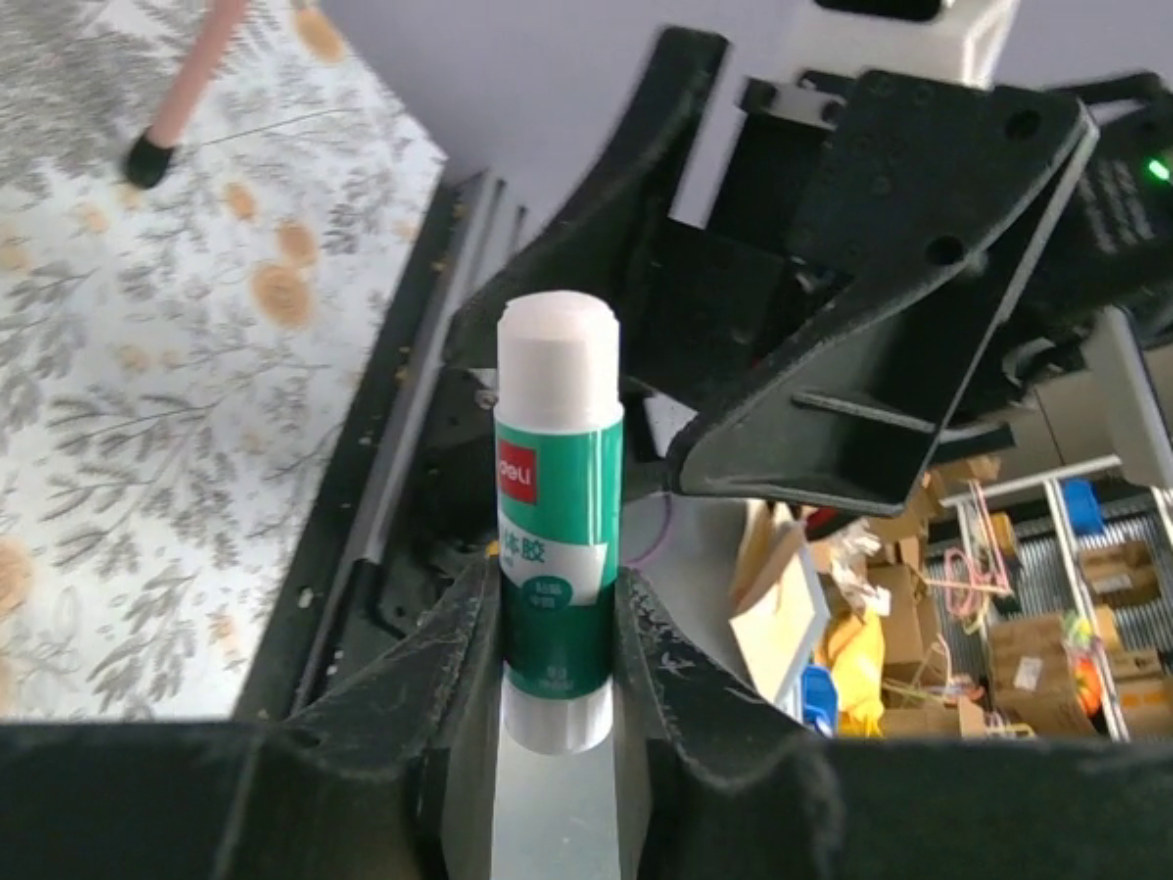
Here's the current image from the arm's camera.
the glue stick @ column 559, row 530, width
Give it in cm.
About 1.9 centimetres across.
